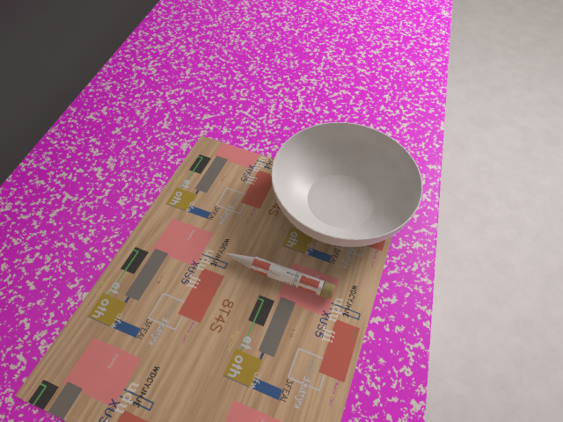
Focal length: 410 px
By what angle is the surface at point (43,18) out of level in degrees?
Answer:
90
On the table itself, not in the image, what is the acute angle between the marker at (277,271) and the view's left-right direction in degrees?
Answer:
21
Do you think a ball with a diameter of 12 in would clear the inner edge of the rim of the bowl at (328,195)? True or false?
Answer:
false
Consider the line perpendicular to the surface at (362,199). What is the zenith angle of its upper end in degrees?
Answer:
0
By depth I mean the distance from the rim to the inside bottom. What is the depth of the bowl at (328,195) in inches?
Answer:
2
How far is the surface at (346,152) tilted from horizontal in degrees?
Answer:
36
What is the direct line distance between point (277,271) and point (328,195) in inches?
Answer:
5
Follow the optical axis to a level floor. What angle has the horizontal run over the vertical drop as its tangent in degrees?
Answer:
34
